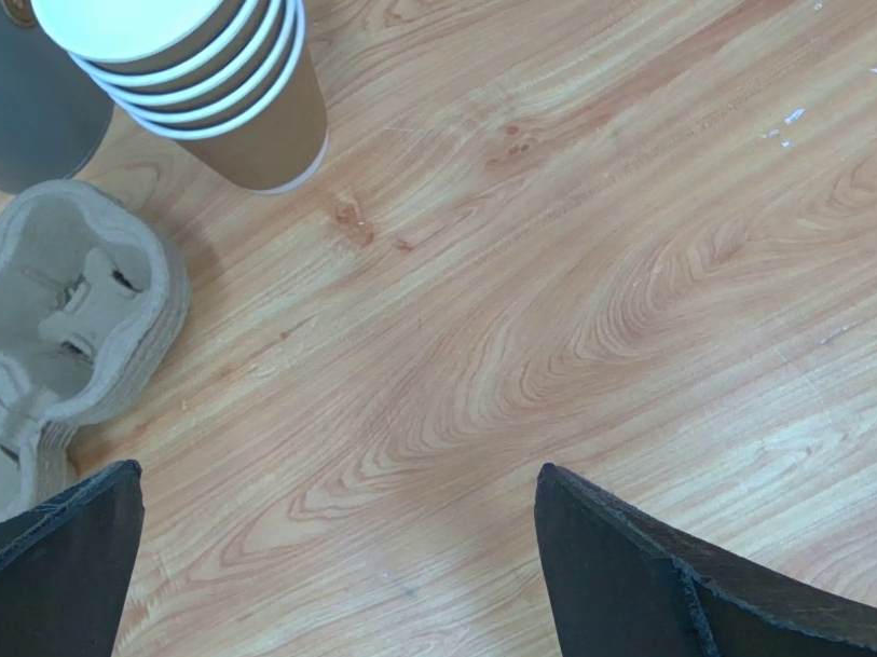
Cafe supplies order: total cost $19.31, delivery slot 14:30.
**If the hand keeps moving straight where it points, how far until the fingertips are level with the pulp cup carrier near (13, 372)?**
13.6 centimetres ahead.

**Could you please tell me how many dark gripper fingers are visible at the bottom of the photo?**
Two

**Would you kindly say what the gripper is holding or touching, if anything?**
Nothing

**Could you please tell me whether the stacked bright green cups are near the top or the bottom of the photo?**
The stacked cups are near the top, but they are brown with white rims, not bright green.

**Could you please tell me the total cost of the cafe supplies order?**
$19.31

